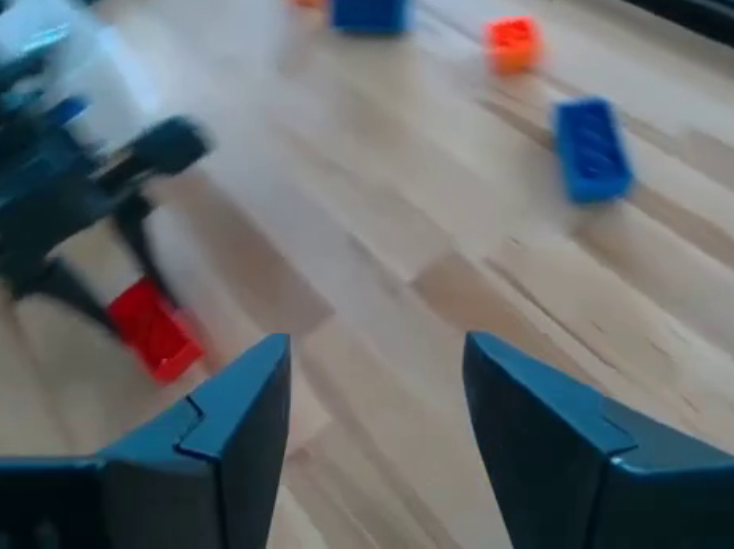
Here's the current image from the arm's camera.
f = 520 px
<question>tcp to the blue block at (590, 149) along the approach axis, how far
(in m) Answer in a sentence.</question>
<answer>Projected onto the approach axis, the distance from the fingertips to the blue block at (590, 149) comes to 0.227m.</answer>
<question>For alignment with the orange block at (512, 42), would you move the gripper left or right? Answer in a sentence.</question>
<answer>To line up with the orange block at (512, 42), the gripper must shift right.</answer>
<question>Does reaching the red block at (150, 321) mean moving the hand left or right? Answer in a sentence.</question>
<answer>The red block at (150, 321) is positioned to the gripper's left.</answer>
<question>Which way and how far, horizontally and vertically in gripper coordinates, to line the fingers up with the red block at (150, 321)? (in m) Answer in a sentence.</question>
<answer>In the tool frame, pointing the fingers straight at the red block at (150, 321) calls for a shift of 0.129m left and 0.094m down.</answer>
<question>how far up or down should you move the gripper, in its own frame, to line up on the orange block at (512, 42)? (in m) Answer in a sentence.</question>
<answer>In the gripper's own frame, the vertical correction needed to align with the orange block at (512, 42) is 0.076m up.</answer>
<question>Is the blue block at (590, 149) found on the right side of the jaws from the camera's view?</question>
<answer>yes</answer>
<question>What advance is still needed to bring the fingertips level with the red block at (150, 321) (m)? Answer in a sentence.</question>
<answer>Ignoring sideways offset, the red block at (150, 321) is ahead of the fingertips along the approach axis by 0.200m.</answer>
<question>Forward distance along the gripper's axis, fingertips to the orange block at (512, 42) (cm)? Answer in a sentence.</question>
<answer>The along-axis distance from the fingertips to the orange block at (512, 42) works out to 30.5cm.</answer>
